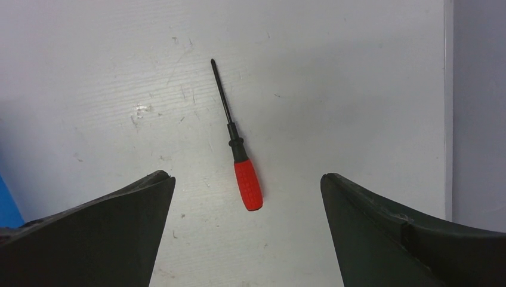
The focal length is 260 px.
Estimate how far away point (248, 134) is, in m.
0.285
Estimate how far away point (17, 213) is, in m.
0.300
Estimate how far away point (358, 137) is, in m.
0.287
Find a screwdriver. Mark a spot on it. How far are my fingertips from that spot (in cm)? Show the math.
Where the fingertips would meet: pixel (245, 175), depth ~ 14.9 cm
Screwdriver: pixel (248, 183), depth ~ 27.7 cm
Forward = object depth - fingertip depth = 27.7 - 14.9 = 12.8 cm
Right of the fingertips ~ 0.0 cm
Down from the fingertips ~ 2.5 cm
Total distance = sqrt(forward**2 + right**2 + down**2) = sqrt(12.8**2 + 0.0**2 + 2.5**2) = 13.0 cm
